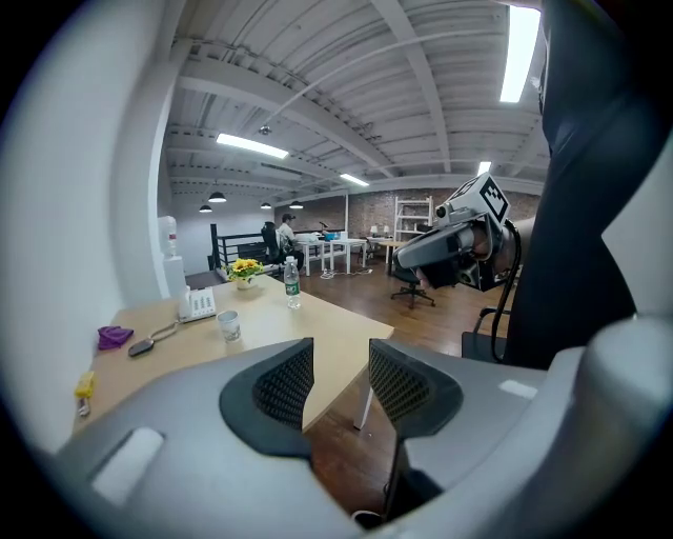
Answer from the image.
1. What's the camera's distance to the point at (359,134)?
Approximately 2.55 m
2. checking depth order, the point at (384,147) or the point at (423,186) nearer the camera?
The point at (384,147)
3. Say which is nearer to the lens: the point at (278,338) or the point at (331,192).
The point at (278,338)
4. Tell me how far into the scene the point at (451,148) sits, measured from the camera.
Approximately 2.50 m
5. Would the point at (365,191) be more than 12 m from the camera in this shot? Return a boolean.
False
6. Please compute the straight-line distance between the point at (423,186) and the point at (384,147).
Approximately 1.86 m
